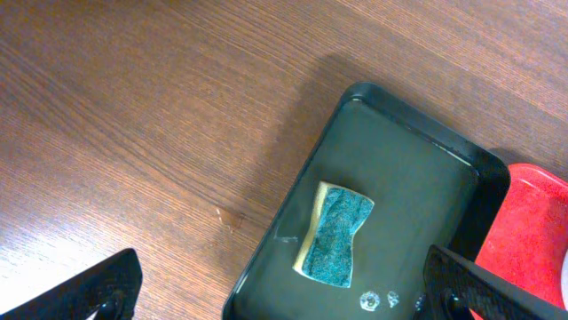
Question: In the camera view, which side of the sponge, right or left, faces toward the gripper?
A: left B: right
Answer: A

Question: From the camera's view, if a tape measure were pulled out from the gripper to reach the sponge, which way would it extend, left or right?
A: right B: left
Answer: A

